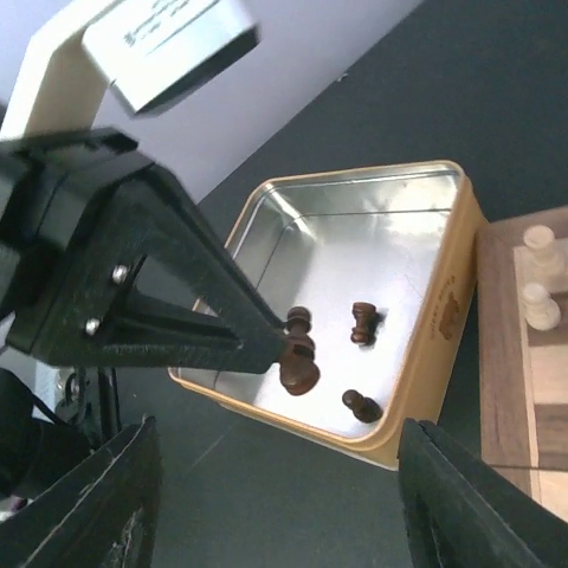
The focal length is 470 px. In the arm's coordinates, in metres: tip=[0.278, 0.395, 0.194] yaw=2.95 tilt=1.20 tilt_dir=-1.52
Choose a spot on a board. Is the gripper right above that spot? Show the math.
Board: pixel (567, 387)
Where the gripper would land: (490, 564)
Error right in the picture ≈ 0.058 m
Error up in the picture ≈ 0.064 m
Picture right, in the arm's axes = (cos(yaw), sin(yaw)) = (cos(2.95), sin(2.95)) = (-0.982, 0.190)
Picture up, in the arm's axes = (-sin(yaw), cos(yaw)) = (-0.190, -0.982)
Move = error right * picture right + error up * picture up = 0.058 * (-0.982, 0.190) + 0.064 * (-0.190, -0.982) = (-0.069, -0.052) m
New position = tip + move = (0.278, 0.395) + (-0.069, -0.052) = (0.209, 0.343) m
Distance to move = sqrt((-0.069)^2 + (-0.052)^2) = 0.086 m
Lined up (within 0.02 m)? 0.086 >= 0.02, so no
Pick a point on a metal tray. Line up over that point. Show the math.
Metal tray: pixel (330, 241)
Where the gripper would land: (490, 564)
Error right in the picture ≈ -0.061 m
Error up in the picture ≈ 0.239 m
Picture right, in the arm's axes = (cos(yaw), sin(yaw)) = (cos(2.95), sin(2.95)) = (-0.982, 0.190)
Picture up, in the arm's axes = (-sin(yaw), cos(yaw)) = (-0.190, -0.982)
Move = error right * picture right + error up * picture up = -0.061 * (-0.982, 0.190) + 0.239 * (-0.190, -0.982) = (0.014, -0.246) m
New position = tip + move = (0.278, 0.395) + (0.014, -0.246) = (0.292, 0.149) m
Distance to move = sqrt(0.014^2 + (-0.246)^2) = 0.246 m
Already lined up (within 0.02 m)? 0.246 >= 0.02, so no
